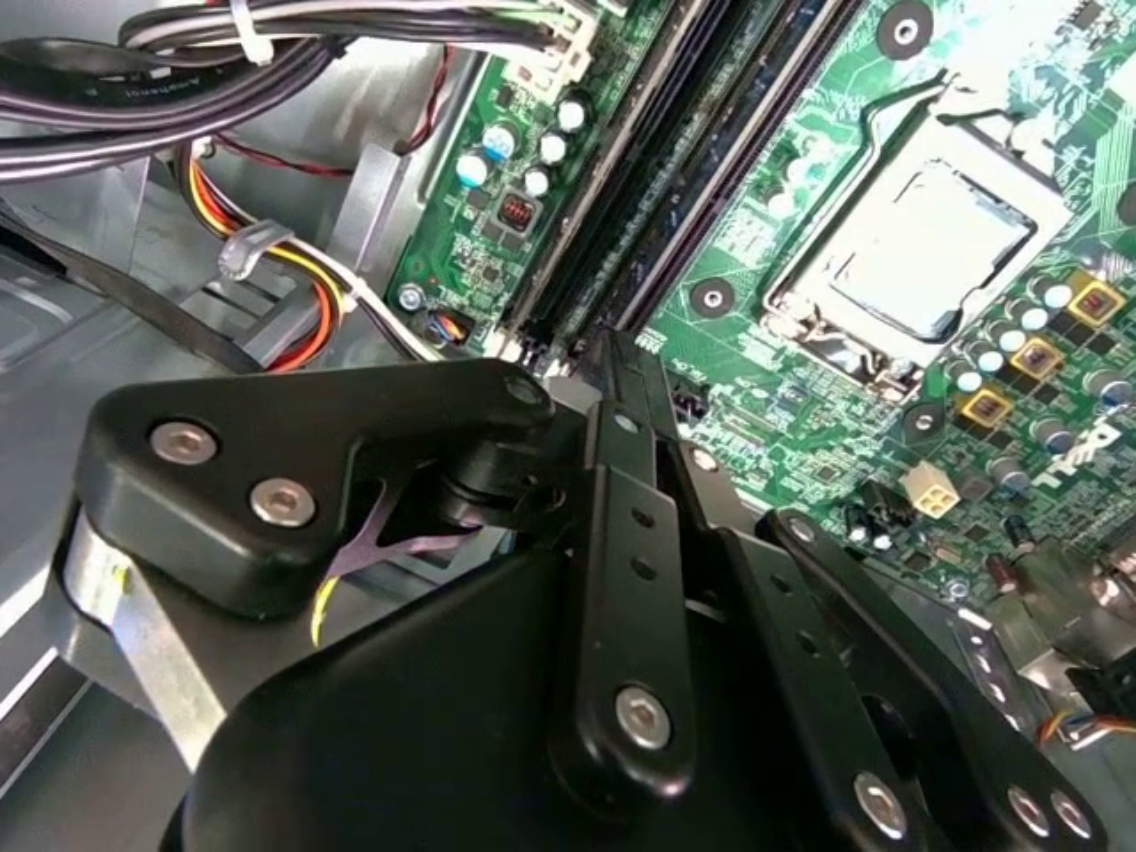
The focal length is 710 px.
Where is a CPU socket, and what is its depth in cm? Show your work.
Pixel: (941, 213)
Opposite edges: (836, 369), (989, 136)
Size in the image = √((989 - 836)² + (369 - 136)²) = 279 px
Physical size ≈ 6.8 cm
Distance from the camera = focal length × physical size / size in the image = 710 × 6.8 / 279 = 17.3 cm
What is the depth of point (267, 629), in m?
0.073
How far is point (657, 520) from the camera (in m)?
0.098
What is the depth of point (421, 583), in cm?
28.3
